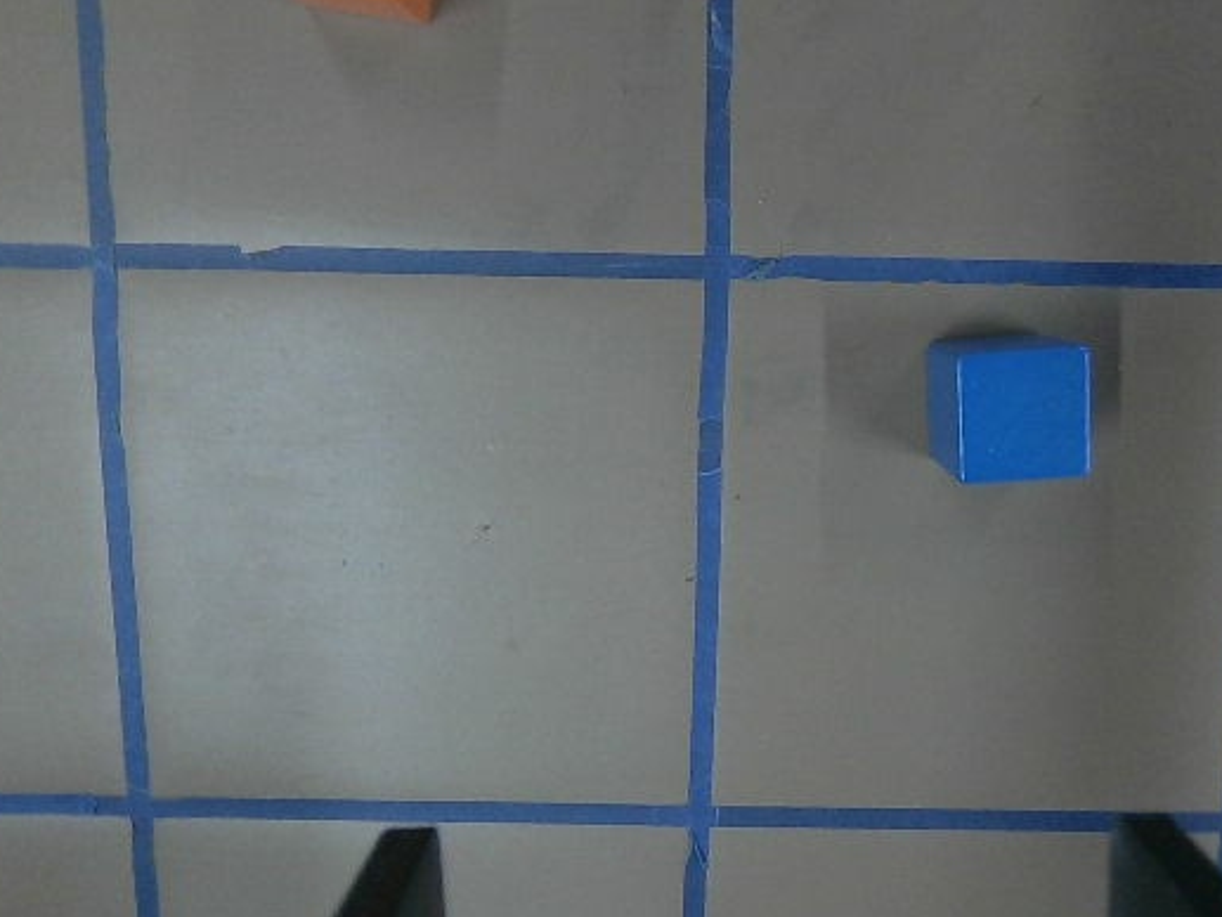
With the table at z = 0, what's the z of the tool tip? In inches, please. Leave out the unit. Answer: 11.9
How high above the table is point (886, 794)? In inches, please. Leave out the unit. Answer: 0.0
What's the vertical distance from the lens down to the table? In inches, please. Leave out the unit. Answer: 17.7
